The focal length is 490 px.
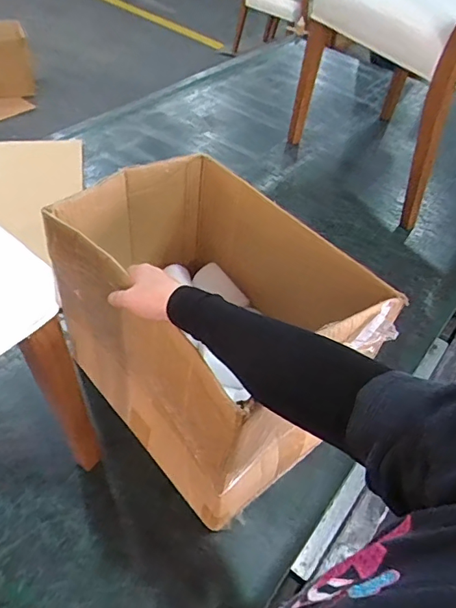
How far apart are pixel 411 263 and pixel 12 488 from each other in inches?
39.67

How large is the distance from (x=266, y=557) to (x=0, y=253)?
57.2 cm

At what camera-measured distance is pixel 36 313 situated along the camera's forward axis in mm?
522

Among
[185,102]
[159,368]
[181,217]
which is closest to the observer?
[159,368]

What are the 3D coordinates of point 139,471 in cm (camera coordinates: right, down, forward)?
(-14.7, 27.8, 80.7)

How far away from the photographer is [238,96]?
1792 millimetres

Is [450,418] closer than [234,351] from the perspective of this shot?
Yes

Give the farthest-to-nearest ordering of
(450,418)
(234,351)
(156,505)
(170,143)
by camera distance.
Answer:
(170,143) > (156,505) > (234,351) > (450,418)

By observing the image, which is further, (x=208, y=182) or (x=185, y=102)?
(x=185, y=102)

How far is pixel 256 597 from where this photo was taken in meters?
0.693

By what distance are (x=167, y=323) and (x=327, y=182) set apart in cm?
101.7

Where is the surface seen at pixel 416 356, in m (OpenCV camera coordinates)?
(0.405, 0.112, 1.043)

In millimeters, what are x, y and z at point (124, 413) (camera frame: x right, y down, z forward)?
(-181, 192, 852)

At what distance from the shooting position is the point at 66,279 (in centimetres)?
75.7

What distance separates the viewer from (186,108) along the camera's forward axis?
5.484ft

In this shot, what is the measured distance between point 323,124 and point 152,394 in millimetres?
1247

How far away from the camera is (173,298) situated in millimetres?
551

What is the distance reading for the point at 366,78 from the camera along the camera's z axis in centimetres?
188.8

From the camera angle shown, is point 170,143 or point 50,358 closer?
point 50,358

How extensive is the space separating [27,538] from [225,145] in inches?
48.56

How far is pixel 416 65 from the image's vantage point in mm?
1116

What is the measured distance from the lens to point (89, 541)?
72.9 centimetres

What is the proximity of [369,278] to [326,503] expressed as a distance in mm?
376
